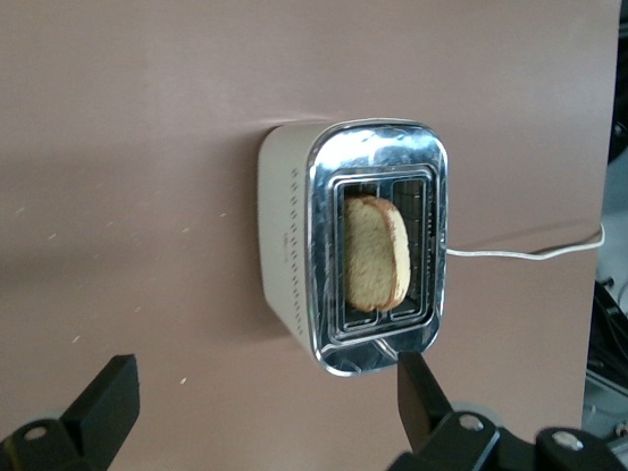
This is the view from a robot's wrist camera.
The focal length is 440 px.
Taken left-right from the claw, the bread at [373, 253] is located 8.1 centimeters to the right.
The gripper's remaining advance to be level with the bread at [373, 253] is 23.3 centimeters.
